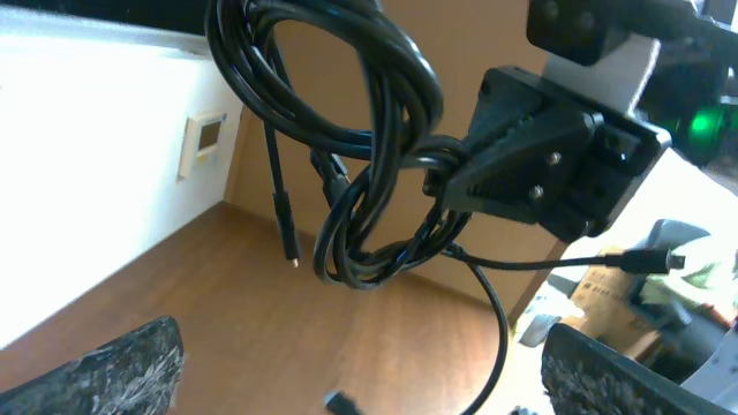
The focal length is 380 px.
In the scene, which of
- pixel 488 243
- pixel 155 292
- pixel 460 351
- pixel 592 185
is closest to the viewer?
pixel 592 185

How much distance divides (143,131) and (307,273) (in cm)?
43.0

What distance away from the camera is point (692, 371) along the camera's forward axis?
88.79 inches

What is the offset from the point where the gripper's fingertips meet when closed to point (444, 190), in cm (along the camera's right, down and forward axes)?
(3.6, -4.2, 8.0)

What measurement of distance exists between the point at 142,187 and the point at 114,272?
15.8 centimetres

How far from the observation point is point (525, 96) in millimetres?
202

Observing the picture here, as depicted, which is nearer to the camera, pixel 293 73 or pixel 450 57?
pixel 450 57

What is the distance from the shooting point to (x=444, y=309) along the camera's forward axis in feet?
2.969

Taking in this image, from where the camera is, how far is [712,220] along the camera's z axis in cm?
238.1

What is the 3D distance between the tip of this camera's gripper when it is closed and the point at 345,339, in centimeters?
63.7

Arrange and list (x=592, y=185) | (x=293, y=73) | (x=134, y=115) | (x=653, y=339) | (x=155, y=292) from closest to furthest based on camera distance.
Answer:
1. (x=592, y=185)
2. (x=134, y=115)
3. (x=155, y=292)
4. (x=293, y=73)
5. (x=653, y=339)

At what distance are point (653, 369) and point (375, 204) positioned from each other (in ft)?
10.479

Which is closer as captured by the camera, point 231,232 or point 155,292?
point 155,292

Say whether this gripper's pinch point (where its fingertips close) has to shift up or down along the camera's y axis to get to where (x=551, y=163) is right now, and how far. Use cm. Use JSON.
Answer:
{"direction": "up", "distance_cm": 5.7}

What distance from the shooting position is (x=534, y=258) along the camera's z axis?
951 millimetres

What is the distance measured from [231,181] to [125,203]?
40.2cm

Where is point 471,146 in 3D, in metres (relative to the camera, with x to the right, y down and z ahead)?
(0.050, -0.030, 0.184)

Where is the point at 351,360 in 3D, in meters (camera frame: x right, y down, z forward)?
(-0.033, 0.267, 0.657)

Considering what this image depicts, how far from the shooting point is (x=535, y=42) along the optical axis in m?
0.195

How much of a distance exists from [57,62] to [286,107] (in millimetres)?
420

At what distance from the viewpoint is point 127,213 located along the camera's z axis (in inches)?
24.47

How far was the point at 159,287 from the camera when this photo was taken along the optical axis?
651mm

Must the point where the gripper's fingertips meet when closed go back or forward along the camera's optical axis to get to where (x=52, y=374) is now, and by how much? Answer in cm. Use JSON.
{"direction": "back", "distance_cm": 3.3}

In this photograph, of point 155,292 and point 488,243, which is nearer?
point 155,292

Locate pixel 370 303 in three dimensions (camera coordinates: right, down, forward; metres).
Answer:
(0.002, 0.209, 0.822)

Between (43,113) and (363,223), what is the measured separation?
45.1 centimetres

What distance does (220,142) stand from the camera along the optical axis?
85.9cm
